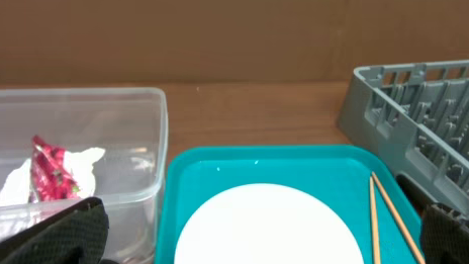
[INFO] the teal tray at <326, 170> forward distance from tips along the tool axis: 30.7 centimetres
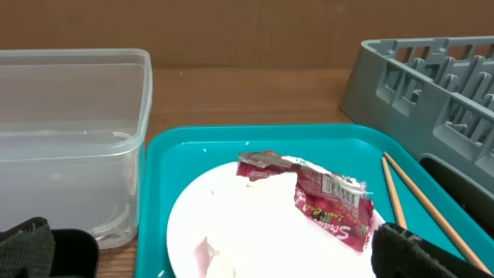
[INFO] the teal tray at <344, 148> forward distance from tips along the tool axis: 28.5 centimetres
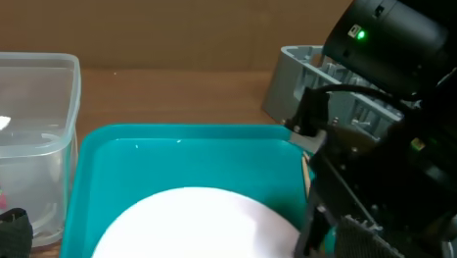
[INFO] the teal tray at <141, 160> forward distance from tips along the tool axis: 24.1 centimetres
